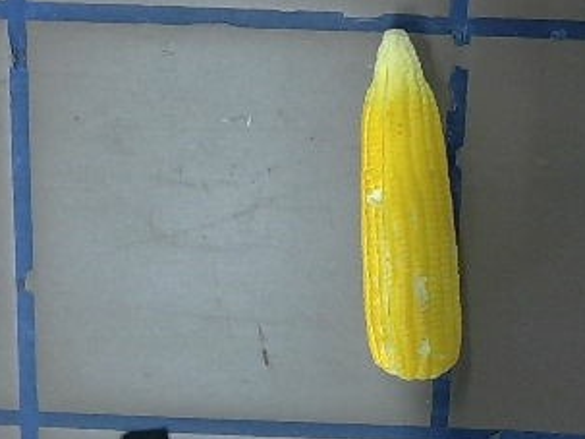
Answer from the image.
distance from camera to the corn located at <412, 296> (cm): 45.4
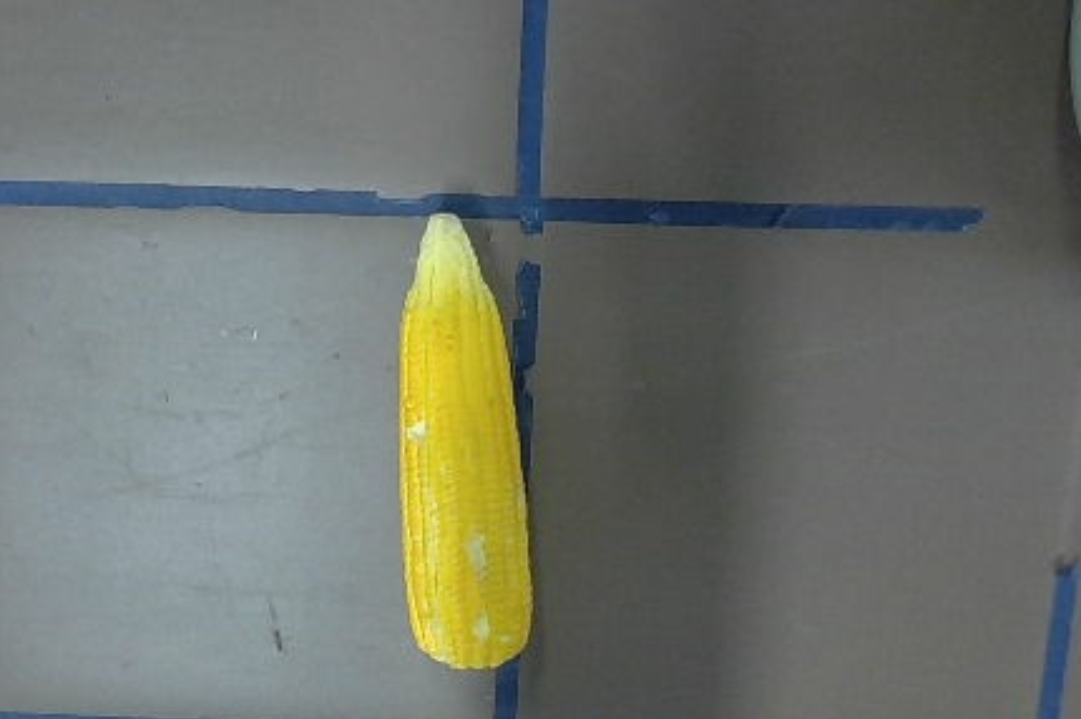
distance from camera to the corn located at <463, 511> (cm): 45.1
